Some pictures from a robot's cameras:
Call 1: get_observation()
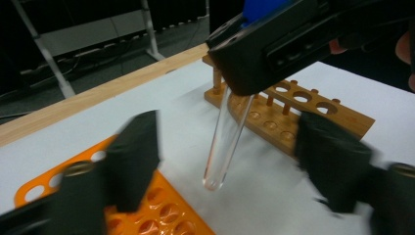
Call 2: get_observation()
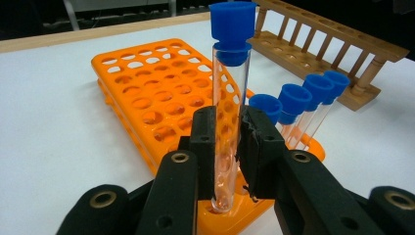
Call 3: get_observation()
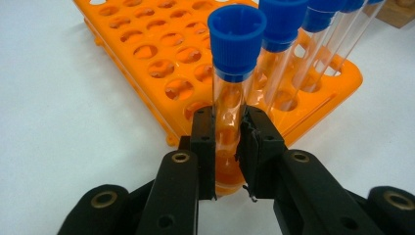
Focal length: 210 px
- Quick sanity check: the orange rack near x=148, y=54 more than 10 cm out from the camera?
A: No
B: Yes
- B
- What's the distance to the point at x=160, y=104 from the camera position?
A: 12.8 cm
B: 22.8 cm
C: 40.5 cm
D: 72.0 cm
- A
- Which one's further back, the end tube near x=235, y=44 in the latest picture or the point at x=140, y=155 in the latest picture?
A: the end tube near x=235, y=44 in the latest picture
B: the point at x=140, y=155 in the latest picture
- B
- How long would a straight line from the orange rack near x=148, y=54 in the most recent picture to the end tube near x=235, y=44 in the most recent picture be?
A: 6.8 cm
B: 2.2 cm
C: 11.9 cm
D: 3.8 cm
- C
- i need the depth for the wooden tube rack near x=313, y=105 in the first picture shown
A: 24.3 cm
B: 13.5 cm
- A
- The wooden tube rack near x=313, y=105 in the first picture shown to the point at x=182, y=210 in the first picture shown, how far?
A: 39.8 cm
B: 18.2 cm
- B
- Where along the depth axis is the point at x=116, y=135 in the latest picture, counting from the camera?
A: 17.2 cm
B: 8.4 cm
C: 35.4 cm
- A
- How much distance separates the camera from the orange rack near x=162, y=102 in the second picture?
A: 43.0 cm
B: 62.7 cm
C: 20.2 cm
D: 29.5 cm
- C
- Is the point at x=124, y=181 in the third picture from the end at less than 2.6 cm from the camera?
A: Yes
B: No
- B
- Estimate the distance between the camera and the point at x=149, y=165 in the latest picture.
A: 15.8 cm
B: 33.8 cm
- A
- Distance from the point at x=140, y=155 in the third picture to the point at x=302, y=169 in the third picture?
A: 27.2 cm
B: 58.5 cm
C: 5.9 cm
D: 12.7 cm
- D
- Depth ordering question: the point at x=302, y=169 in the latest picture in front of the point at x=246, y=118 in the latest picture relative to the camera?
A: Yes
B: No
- A
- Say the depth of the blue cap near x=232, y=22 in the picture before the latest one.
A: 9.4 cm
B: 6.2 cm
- B
